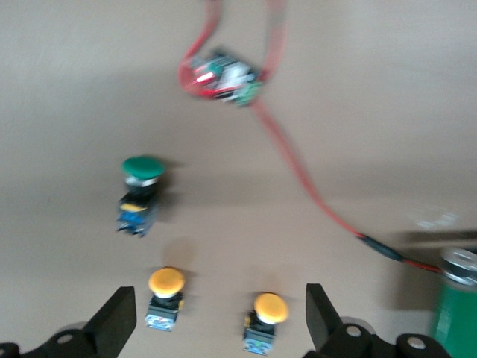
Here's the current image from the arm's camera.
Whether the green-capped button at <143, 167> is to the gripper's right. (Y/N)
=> N
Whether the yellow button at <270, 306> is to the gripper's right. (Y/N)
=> Y
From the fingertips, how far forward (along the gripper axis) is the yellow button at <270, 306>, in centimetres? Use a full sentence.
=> Only counting the approach direction, the yellow button at <270, 306> is forward of the fingertip plane by 17.3 cm.
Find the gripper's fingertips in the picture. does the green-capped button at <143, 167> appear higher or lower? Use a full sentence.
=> In the picture, the green-capped button at <143, 167> appears higher than the gripper's fingertips.
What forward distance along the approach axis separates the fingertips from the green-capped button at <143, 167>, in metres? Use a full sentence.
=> Looking down the gripper's axis, the fingertips are behind the green-capped button at <143, 167> by 0.127 m.
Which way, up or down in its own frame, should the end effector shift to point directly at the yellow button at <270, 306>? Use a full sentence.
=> In the gripper's frame, the vertical direction toward the yellow button at <270, 306> is down.
